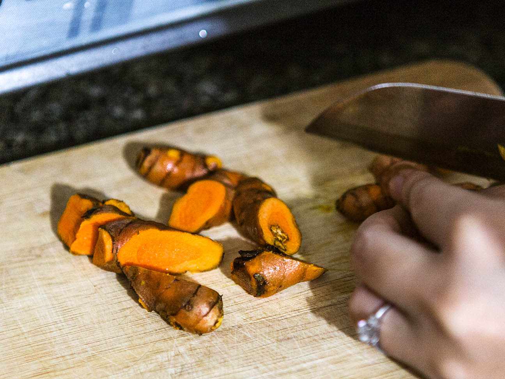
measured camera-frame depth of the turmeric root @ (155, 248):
0.348m
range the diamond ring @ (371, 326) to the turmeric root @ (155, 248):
0.103m
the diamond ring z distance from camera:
0.314m
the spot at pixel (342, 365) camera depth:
0.325m
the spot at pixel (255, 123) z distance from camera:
0.428m
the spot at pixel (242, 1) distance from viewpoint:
0.389m
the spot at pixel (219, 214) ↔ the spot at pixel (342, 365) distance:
0.095m
